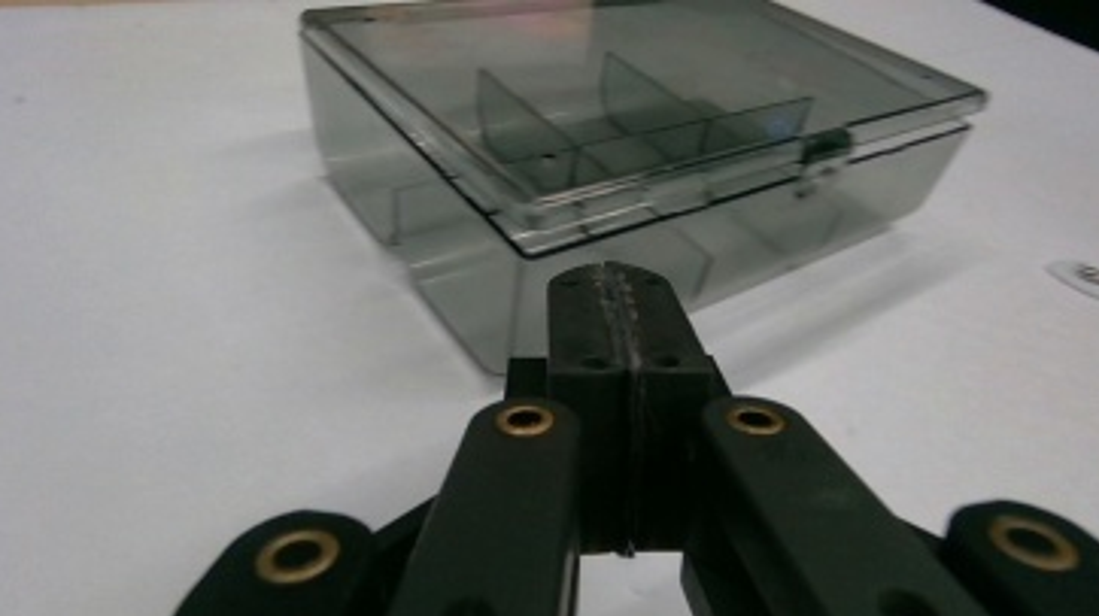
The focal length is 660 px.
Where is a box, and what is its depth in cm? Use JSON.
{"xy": [699, 141], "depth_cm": 16.7}
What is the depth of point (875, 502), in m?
0.06
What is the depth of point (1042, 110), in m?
0.39
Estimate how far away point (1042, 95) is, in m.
0.41
